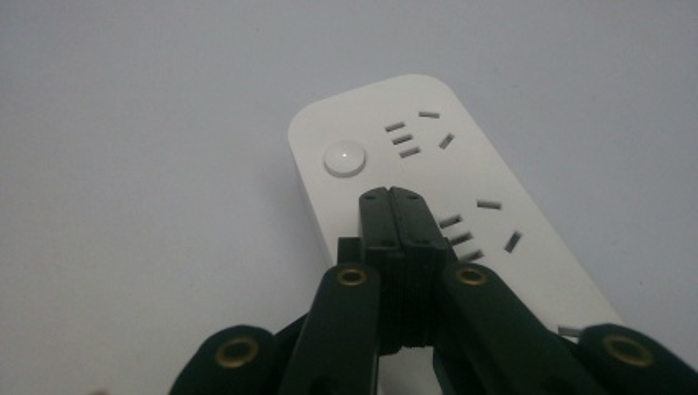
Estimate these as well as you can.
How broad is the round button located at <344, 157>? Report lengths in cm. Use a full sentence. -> Side to side, the width of the round button located at <344, 157> is about 1.5 centimetres.
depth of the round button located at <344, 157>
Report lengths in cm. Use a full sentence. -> The round button located at <344, 157> appears at a camera distance of 13.1 centimetres.
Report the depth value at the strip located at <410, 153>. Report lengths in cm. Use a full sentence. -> The estimated depth of the strip located at <410, 153> from the camera is 13.6 centimetres.
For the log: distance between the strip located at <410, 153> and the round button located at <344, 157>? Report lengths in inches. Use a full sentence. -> The actual distance between the strip located at <410, 153> and the round button located at <344, 157> is close to 1.0 inches.
